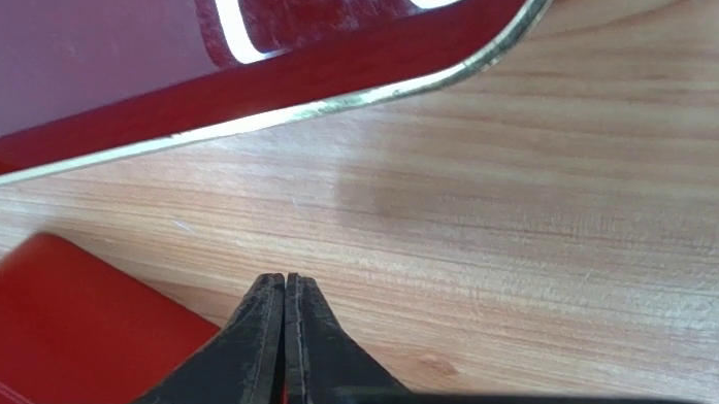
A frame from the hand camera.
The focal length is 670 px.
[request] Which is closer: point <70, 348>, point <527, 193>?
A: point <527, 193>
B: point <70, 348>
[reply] A
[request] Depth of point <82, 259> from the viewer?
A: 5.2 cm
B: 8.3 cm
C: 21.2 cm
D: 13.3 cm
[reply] C
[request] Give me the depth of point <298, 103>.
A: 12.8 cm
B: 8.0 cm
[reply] A
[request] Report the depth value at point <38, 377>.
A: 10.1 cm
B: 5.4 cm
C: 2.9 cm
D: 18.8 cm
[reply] D
